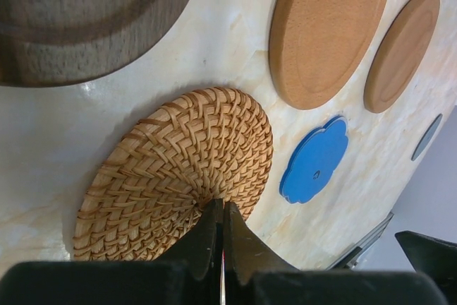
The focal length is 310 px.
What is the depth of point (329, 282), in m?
0.03
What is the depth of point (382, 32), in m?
0.20
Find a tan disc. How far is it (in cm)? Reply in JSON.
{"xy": [323, 30], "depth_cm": 14.2}
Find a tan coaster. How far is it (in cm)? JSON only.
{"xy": [192, 157], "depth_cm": 12.0}
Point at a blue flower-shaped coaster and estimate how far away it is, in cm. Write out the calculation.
Position in the image: (319, 152)
Endpoints: (289, 202), (340, 117)
Size in the image = √((340 − 289)² + (202 − 117)²) = 99 px
Actual size ≈ 7.2 cm
Distance from the camera = focal length × actual size / size in the image = 310 × 7.2 / 99 = 22.5 cm
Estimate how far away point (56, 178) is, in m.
0.09
